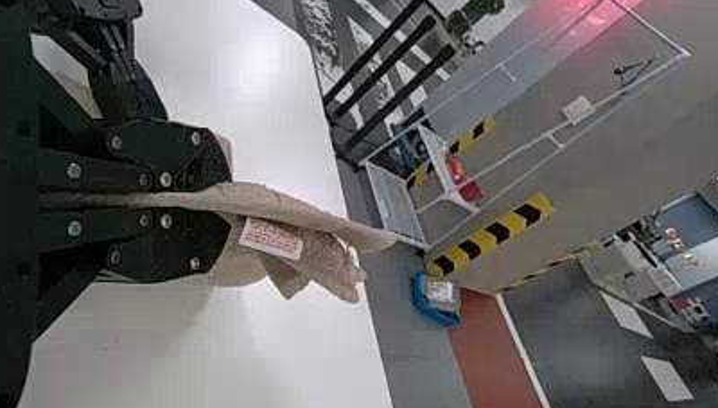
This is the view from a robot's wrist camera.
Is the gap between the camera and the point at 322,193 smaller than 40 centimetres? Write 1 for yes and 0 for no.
0
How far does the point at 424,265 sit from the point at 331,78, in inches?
Best guess: 63.8 inches.
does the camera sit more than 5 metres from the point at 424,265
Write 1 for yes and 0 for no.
0
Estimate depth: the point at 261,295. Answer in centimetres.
I'd say 40.5 centimetres.
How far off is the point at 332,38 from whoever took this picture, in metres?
The depth is 3.585 metres.
